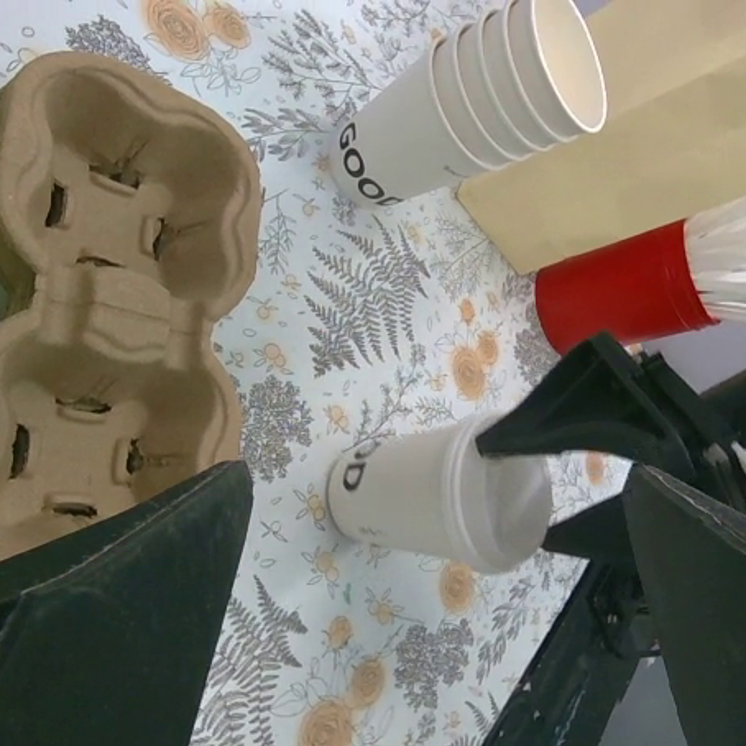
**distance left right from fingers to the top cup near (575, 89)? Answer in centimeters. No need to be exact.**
right by 8

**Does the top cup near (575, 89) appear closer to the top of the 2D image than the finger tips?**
yes

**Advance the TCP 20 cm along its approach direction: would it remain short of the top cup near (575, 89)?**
yes

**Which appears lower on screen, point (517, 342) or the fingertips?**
the fingertips

